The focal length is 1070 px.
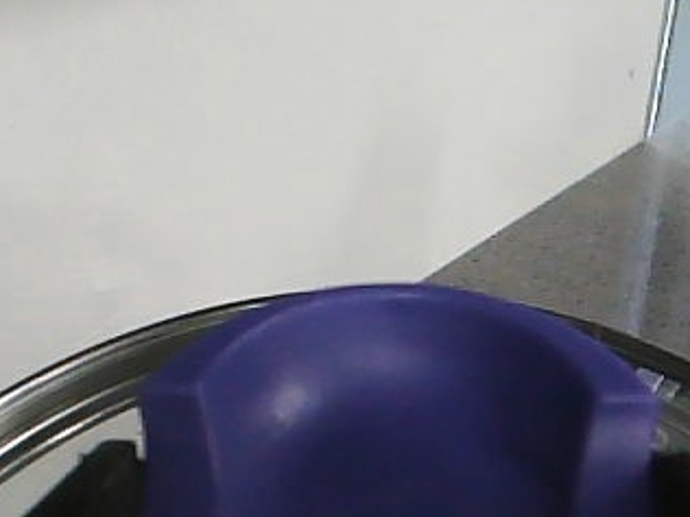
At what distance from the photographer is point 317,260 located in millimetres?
567

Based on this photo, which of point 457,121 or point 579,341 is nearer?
point 579,341

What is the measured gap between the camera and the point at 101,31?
0.41m

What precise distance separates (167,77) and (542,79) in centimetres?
30.7

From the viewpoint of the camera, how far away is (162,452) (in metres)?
0.12

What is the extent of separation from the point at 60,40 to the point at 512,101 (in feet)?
1.08

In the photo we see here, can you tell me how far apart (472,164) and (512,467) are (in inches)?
21.22

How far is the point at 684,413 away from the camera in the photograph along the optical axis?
0.582 feet

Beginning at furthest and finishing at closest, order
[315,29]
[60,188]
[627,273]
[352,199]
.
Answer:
1. [627,273]
2. [352,199]
3. [315,29]
4. [60,188]

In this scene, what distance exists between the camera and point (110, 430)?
18.6 cm

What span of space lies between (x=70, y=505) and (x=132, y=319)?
0.38 m

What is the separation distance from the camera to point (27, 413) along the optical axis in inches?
7.14

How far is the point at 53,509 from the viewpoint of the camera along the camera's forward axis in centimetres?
10.4

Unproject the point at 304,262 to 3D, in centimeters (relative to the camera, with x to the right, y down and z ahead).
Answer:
(-2.1, 0.2, 55.8)

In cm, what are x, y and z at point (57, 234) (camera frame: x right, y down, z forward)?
(-11.3, -1.0, 43.1)

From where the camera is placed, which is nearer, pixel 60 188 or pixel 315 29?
pixel 60 188

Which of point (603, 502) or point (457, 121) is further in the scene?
point (457, 121)

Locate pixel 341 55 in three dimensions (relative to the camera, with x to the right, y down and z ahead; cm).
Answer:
(-0.2, -9.8, 51.8)

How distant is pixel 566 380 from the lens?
0.393 ft

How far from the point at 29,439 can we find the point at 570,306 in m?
0.49

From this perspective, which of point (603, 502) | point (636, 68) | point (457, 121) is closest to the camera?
point (603, 502)

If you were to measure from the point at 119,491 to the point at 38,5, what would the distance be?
0.31m

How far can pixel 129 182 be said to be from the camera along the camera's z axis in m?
0.45
